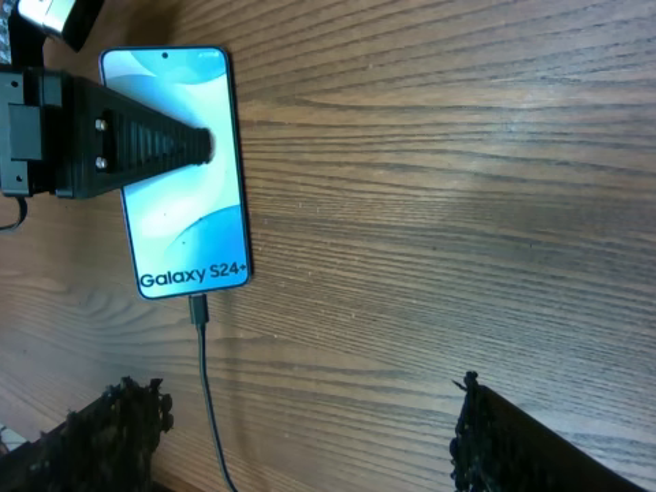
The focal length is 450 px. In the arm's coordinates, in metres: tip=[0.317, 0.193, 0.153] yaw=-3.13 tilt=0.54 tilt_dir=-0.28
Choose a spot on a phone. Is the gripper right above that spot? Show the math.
Phone: pixel (185, 212)
Where the gripper would land: (472, 236)
Gap right in the picture ≈ -0.174 m
Gap up in the picture ≈ -0.001 m
Picture right, in the arm's axes = (cos(yaw), sin(yaw)) = (cos(-3.13), sin(-3.13)) = (-1.000, -0.012)
Picture up, in the arm's axes = (-sin(yaw), cos(yaw)) = (0.012, -1.000)
Move = gap right × picture right + gap up × picture up = -0.174 × (-1.000, -0.012) + (-0.001) × (0.012, -1.000) = (0.174, 0.003) m
Goal = tip + move = (0.317, 0.193) + (0.174, 0.003) = (0.491, 0.196) m
Length of the move = √(0.174² + 0.003²) = 0.174 m
Lined up (within 0.02 m)? 0.174 ≥ 0.02, so no
